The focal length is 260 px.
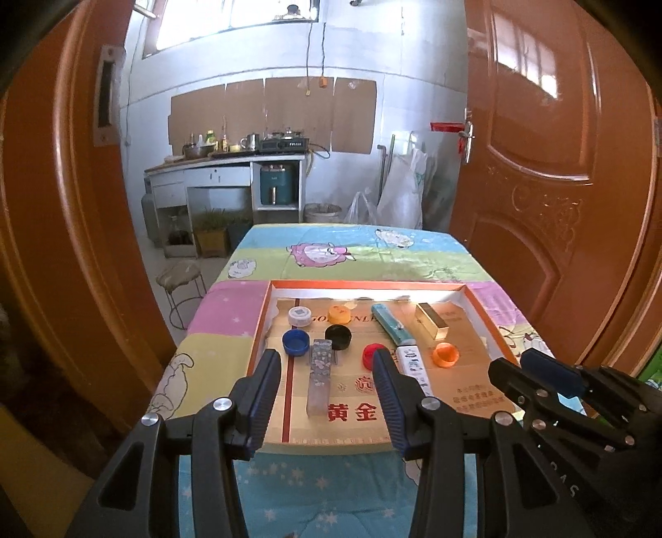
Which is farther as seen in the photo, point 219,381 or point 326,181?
point 326,181

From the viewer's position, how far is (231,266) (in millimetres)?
440

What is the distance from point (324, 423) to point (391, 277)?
0.929 feet

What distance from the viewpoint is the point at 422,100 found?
5.164ft

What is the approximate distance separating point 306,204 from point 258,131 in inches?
29.69

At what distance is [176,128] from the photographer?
1610mm

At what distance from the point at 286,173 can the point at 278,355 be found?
169.9 centimetres

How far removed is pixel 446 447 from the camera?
0.183ft

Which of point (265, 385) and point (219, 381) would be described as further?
point (219, 381)

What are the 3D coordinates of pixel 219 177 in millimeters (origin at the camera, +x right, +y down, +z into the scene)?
(-726, -737, 1454)

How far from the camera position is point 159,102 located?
1.442 m

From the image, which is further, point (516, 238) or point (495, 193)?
point (495, 193)

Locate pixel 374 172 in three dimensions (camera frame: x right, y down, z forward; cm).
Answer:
(37.2, -95.4, 190.7)

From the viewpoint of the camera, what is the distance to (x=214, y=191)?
176.9 cm

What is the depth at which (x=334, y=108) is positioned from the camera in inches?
64.42

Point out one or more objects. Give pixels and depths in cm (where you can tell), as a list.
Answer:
- white cap [299, 315]: 31.3 cm
- gold box [432, 321]: 30.3 cm
- blue cap [296, 342]: 27.7 cm
- clear patterned bar [320, 377]

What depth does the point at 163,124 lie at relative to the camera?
1.577 metres

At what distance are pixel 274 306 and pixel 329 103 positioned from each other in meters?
1.955
